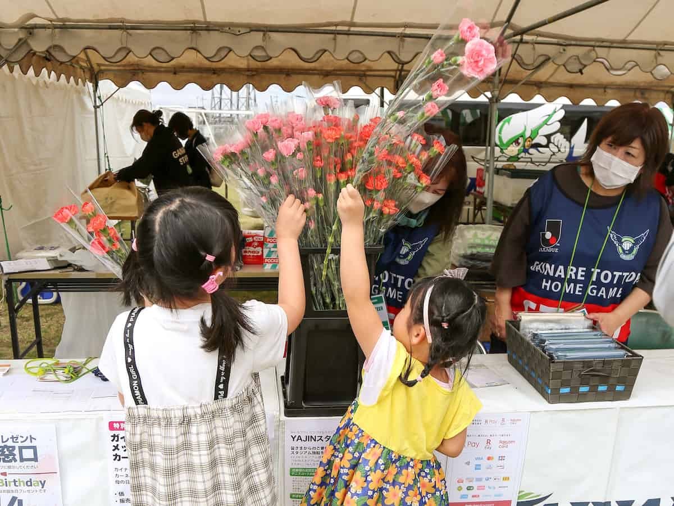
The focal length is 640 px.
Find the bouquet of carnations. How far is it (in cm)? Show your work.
Pixel: (355, 151)
Opposite edges: (258, 213), (506, 46)
Apparent size = sqrt((506 - 258)**2 + (213 - 46)**2) = 299 px
Physical size ~ 64.6 cm
Depth = focal length * physical size / apparent size = 640 * 64.6 / 299 = 138.3 cm
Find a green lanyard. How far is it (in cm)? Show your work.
Pixel: (577, 244)
Opposite edges: (558, 309), (625, 189)
Apparent size = sqrt((625 - 558)**2 + (309 - 189)**2) = 137 px
Physical size ~ 39.7 cm
Depth = focal length * physical size / apparent size = 640 * 39.7 / 137 = 185.5 cm
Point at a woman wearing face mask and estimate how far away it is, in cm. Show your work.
Pixel: (423, 231)
Opposite edges: (390, 319), (459, 139)
Apparent size = sqrt((459 - 390)**2 + (319 - 139)**2) = 193 px
Physical size ~ 59.4 cm
Depth = focal length * physical size / apparent size = 640 * 59.4 / 193 = 197.0 cm
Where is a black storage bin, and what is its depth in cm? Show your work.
Pixel: (323, 355)
Opposite edges: (314, 415), (336, 248)
Apparent size = sqrt((336 - 314)**2 + (415 - 248)**2) = 168 px
Physical size ~ 39.5 cm
Depth = focal length * physical size / apparent size = 640 * 39.5 / 168 = 150.5 cm
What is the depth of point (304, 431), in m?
1.51
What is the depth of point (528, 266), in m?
1.94
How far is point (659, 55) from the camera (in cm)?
310.4
